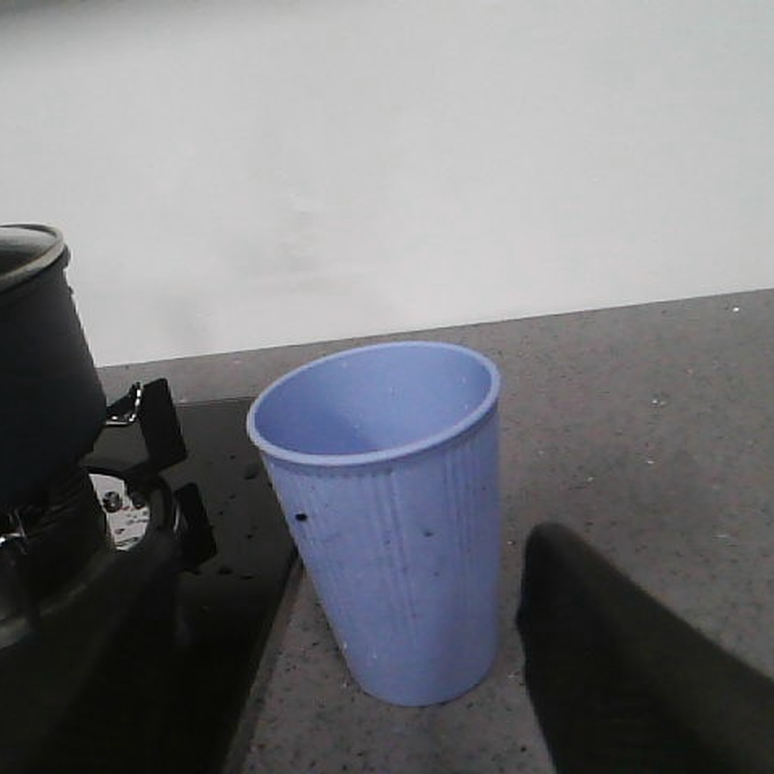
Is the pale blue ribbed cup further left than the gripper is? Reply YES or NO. NO
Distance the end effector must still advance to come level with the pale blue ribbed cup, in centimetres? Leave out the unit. 9.9
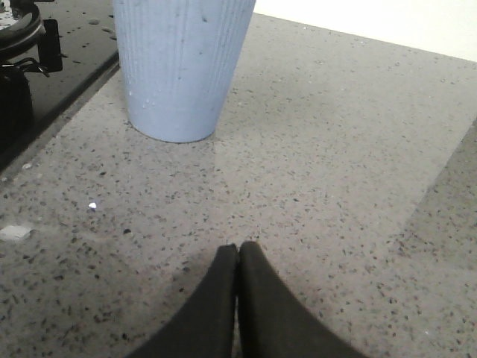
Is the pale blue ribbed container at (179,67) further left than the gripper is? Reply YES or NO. YES
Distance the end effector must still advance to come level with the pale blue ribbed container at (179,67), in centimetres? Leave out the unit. 9.2
